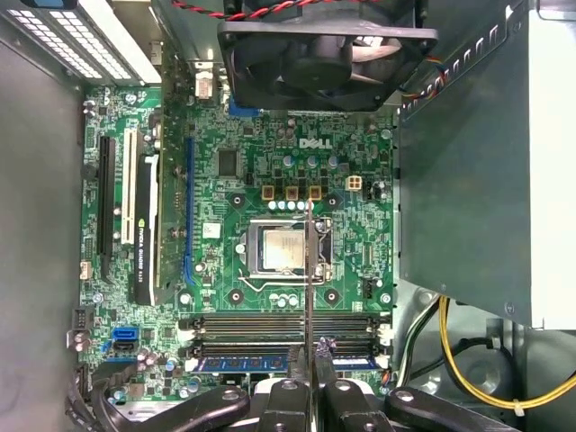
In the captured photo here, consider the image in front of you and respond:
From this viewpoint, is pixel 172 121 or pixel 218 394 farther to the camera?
pixel 172 121

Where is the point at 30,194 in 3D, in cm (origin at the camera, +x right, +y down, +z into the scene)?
(-16.0, -1.6, 22.0)

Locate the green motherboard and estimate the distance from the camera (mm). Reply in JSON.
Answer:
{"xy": [225, 162], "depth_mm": 280}

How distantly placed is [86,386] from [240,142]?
21.5 centimetres

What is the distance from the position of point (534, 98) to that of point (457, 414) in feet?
0.426

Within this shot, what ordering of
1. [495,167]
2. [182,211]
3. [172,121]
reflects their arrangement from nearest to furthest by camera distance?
[495,167] < [172,121] < [182,211]

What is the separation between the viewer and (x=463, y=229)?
198 millimetres

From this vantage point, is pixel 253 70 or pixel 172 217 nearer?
pixel 253 70

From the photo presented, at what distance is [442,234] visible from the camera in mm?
224

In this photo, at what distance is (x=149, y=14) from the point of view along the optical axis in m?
0.185

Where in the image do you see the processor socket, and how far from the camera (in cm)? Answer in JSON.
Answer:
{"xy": [275, 247], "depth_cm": 27.5}

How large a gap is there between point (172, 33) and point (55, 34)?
0.222 feet

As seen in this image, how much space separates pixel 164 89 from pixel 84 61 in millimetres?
74

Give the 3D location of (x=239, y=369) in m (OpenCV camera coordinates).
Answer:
(-0.034, 0.107, 0.255)

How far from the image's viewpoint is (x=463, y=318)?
0.298 metres

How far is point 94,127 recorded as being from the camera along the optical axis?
276 millimetres

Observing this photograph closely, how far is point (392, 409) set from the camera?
100 millimetres

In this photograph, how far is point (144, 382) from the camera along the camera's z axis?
0.271m

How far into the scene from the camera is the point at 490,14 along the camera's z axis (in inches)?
6.68

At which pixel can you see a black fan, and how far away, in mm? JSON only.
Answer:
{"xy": [323, 45], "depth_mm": 168}
